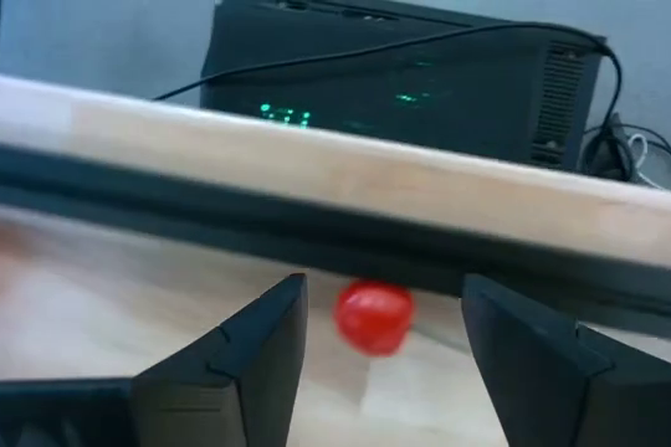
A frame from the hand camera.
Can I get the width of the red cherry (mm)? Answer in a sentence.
A grasp on the red cherry requires a jaw opening of about 25 millimeters.
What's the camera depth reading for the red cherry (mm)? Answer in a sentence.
The red cherry sits 128 millimeters from the camera.
